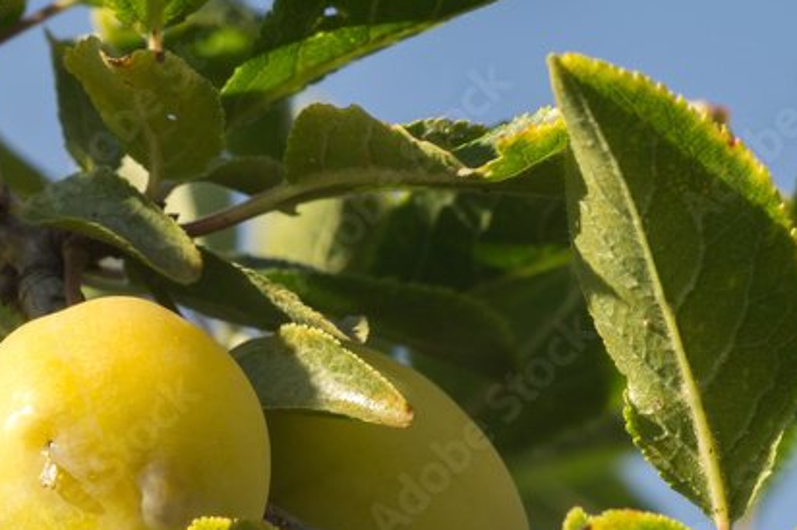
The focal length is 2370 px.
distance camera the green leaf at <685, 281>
23.1 centimeters.

